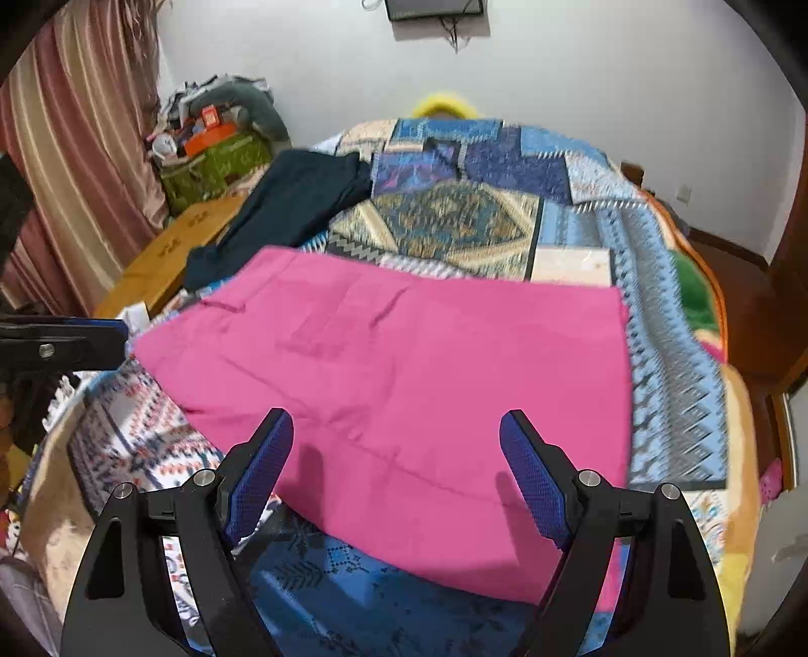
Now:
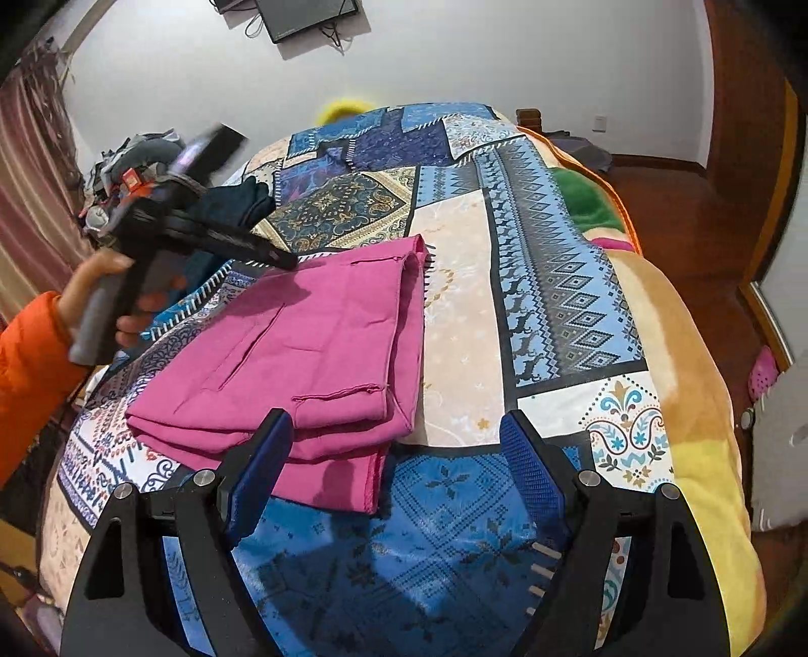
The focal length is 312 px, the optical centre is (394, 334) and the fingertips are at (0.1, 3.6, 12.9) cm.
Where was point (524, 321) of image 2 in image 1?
[650, 419]
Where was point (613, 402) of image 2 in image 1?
[699, 513]
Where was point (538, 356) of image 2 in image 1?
[654, 458]
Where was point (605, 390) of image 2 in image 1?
[696, 501]
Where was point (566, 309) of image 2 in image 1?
[684, 418]
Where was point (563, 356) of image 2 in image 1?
[674, 463]
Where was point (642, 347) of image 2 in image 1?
[727, 469]
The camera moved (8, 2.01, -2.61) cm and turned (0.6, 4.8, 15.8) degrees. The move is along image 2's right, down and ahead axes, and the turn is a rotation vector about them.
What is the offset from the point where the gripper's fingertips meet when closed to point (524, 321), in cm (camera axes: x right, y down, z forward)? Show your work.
In image 1: (650, 419)
Lens distortion: too large to triangulate
Estimated depth ≈ 18.8 cm
Right of the camera ≈ 8.4 cm
Down from the camera ≈ -0.9 cm
Offset = (right, down, depth) - fingertips = (8.4, -0.9, 18.8) - (0.1, 3.6, 12.9) = (8.3, -4.5, 5.9) cm
Between the fingers? no
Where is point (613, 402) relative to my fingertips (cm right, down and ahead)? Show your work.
In image 1: (699, 513)
Lens distortion: too large to triangulate
Estimated depth ≈ 13.3 cm
Right of the camera ≈ 11.6 cm
Down from the camera ≈ 3.6 cm
Offset = (right, down, depth) - fingertips = (11.6, 3.6, 13.3) - (0.1, 3.6, 12.9) = (11.5, 0.0, 0.4) cm
Between the fingers? no
